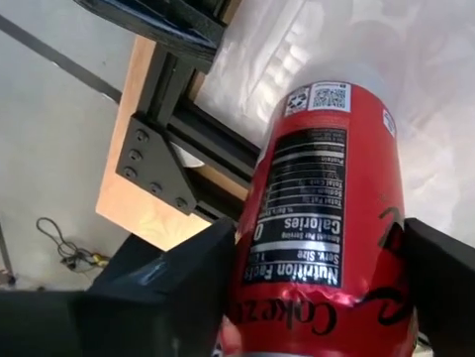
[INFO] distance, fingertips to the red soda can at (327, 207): 20 millimeters.
